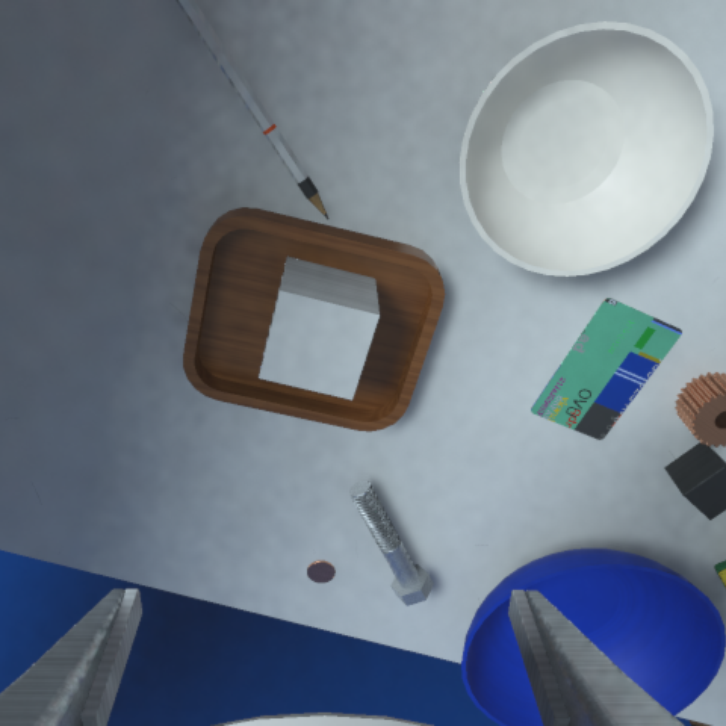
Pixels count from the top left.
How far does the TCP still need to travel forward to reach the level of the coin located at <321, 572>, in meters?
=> roughly 0.298 m
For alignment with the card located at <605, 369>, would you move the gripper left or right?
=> right
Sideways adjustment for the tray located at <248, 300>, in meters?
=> 0.045 m left
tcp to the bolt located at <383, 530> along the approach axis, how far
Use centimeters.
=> roughly 27.8 cm
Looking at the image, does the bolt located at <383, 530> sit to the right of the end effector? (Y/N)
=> Y
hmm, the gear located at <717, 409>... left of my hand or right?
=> right
